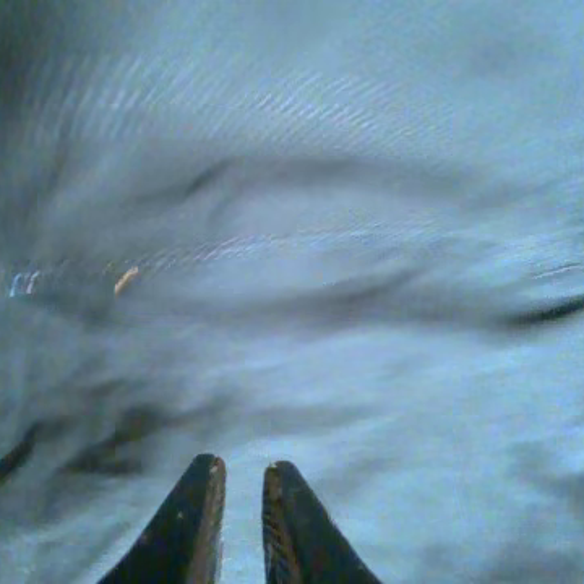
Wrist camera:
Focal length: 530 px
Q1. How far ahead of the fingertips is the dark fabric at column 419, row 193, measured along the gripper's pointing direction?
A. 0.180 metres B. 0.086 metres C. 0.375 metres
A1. B.

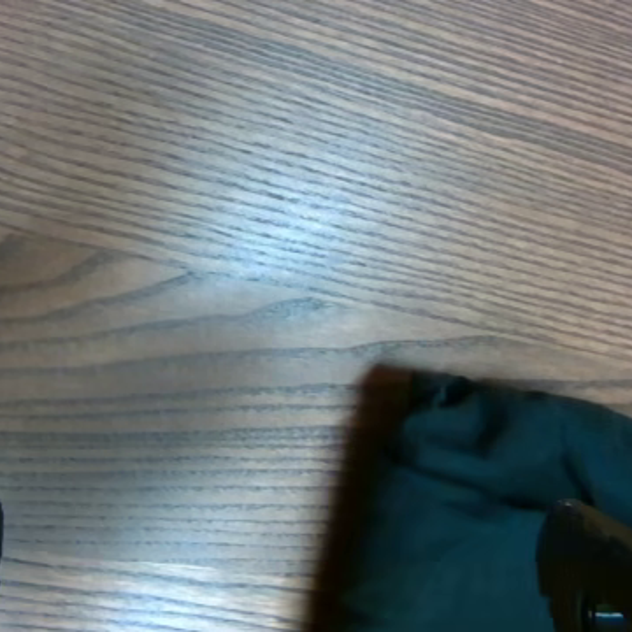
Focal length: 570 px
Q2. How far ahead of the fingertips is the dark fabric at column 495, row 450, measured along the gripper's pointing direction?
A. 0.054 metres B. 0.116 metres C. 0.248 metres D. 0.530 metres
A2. B.

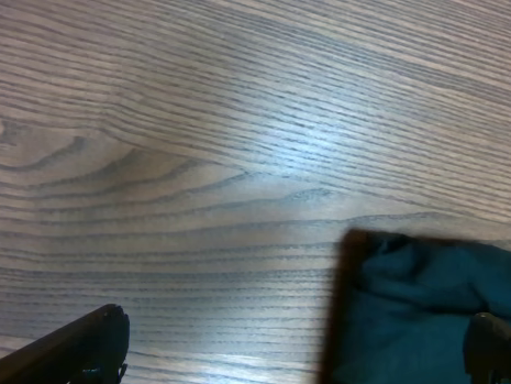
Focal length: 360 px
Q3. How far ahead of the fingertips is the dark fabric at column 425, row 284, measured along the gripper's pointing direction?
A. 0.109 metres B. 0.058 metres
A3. A.

